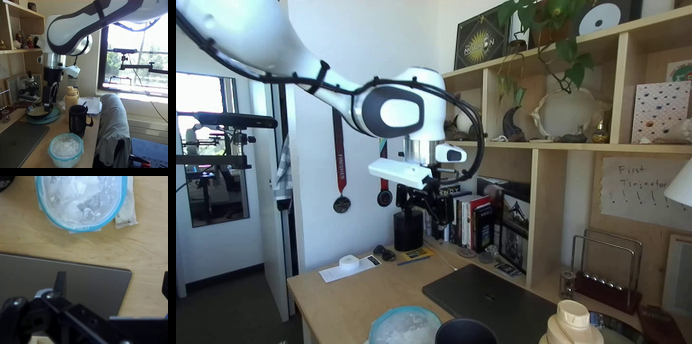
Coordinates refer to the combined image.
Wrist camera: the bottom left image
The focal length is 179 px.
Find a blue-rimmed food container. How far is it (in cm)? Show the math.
Position in the image: (81, 198)
Edges: (38, 201), (123, 201)
Size in pixels = 123 − 38 = 85 px
Physical size ≈ 15.2 cm
Distance = focal length × physical size / size in pixels = 179 × 15.2 / 85 = 32.0 cm
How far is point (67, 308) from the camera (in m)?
0.095
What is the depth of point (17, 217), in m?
0.404
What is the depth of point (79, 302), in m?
0.502
